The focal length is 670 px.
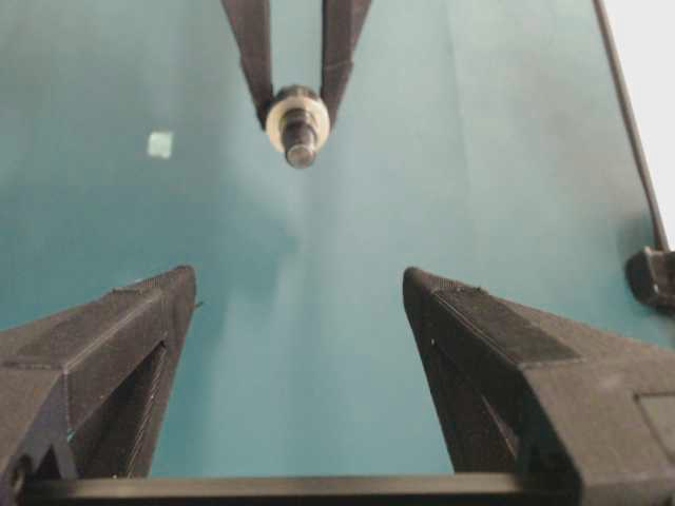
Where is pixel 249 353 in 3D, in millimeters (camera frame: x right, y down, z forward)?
(-37, 52, 332)

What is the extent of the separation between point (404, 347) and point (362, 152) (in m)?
0.123

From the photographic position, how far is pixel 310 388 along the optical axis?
331 mm

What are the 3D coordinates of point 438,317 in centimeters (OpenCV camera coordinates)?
(2.1, 1.3, 12.6)

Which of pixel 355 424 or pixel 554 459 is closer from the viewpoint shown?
pixel 554 459

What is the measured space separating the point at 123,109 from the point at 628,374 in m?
0.346

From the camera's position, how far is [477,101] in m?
0.447

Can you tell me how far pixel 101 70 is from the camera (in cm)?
38.9

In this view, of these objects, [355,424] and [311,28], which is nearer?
[355,424]

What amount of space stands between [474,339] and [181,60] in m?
0.345

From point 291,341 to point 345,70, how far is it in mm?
142

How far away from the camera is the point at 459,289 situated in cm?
13.0

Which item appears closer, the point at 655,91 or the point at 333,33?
the point at 333,33

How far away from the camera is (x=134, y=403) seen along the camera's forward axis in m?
0.126

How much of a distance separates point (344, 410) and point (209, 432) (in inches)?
2.60

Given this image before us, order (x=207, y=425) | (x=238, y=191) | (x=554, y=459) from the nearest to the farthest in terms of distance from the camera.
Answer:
(x=554, y=459) → (x=207, y=425) → (x=238, y=191)

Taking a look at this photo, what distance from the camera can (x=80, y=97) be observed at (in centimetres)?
37.7

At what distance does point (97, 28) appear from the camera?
0.402 meters

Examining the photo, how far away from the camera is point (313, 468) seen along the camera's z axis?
314mm

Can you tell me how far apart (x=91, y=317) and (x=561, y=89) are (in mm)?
435

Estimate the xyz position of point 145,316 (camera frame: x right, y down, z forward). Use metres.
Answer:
(-0.032, 0.012, 0.118)

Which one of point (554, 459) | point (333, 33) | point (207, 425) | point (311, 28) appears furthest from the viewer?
point (311, 28)

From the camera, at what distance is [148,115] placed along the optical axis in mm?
382
